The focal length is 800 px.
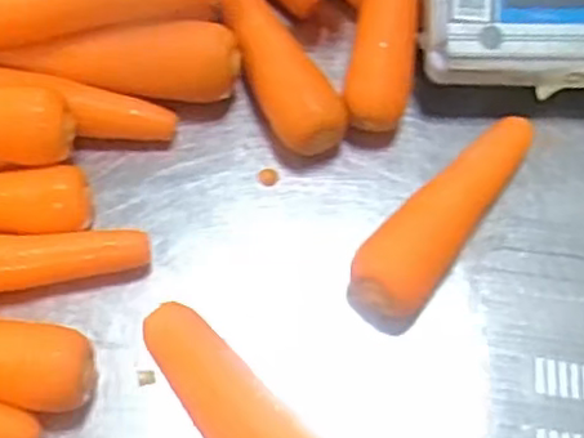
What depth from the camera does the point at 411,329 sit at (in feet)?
1.617

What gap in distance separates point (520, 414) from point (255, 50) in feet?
0.934

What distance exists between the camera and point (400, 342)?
19.30 inches

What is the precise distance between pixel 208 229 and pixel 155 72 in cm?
11.6

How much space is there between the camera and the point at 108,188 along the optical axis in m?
0.534

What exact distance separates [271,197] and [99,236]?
11.6cm

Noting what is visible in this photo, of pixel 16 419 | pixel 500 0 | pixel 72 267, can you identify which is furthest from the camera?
pixel 500 0

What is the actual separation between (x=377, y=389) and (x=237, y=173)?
0.171 m

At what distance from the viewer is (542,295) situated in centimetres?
51.0

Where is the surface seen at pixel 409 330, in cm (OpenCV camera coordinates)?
(7.1, 6.8, 49.2)

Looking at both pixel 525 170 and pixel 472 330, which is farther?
pixel 525 170

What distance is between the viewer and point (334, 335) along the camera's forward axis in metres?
0.489

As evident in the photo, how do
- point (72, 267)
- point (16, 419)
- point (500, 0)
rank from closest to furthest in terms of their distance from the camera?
1. point (16, 419)
2. point (72, 267)
3. point (500, 0)

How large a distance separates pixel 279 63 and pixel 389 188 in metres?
0.111

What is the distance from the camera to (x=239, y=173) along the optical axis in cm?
54.3

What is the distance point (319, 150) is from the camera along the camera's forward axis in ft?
1.742

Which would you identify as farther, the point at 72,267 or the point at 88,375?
the point at 72,267

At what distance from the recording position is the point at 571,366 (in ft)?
1.611

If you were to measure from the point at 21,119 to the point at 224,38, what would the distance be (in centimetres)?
14.8

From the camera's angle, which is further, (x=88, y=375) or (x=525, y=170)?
(x=525, y=170)

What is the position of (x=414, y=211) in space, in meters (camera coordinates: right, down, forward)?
(0.074, -0.004, 0.494)

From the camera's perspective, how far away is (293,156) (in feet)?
1.798

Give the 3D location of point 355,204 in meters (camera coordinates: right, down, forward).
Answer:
(0.041, -0.010, 0.531)
